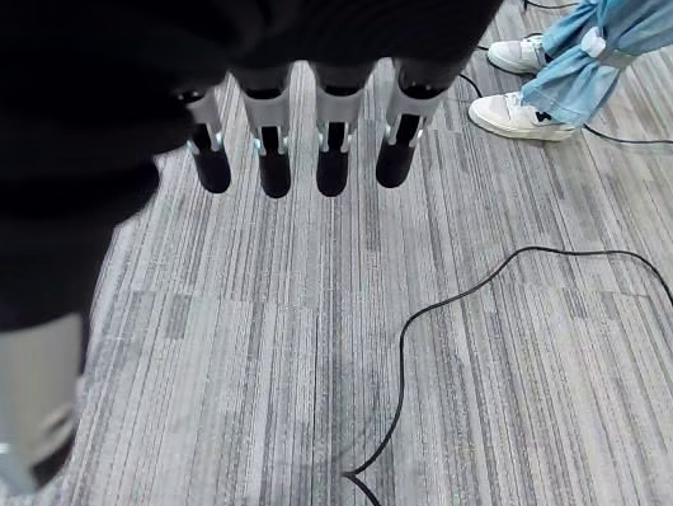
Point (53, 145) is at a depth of 6 cm.
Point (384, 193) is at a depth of 82 cm.
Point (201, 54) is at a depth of 7 cm.
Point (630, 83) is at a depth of 105 cm.
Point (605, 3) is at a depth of 76 cm.
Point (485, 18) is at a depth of 8 cm.
